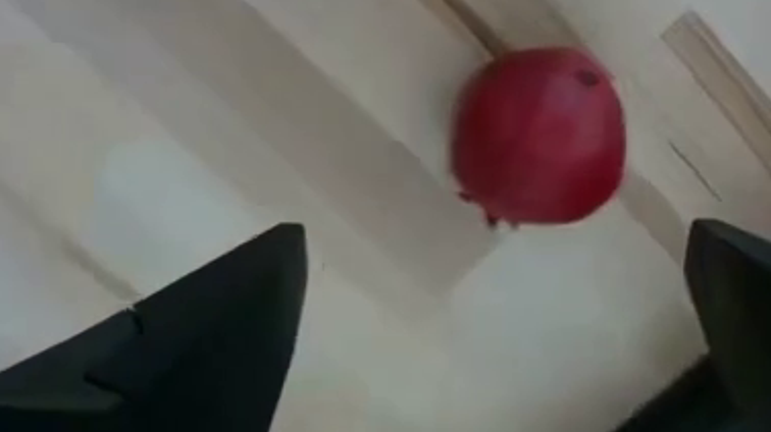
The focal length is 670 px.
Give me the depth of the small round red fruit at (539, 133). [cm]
16.5
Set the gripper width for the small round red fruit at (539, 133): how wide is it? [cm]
4.5
